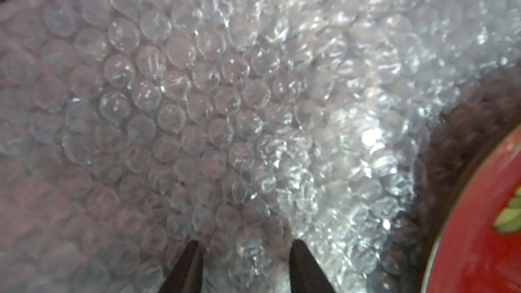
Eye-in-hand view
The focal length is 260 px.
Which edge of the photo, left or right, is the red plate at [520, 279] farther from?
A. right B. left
B.

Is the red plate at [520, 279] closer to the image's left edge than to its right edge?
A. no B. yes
A.

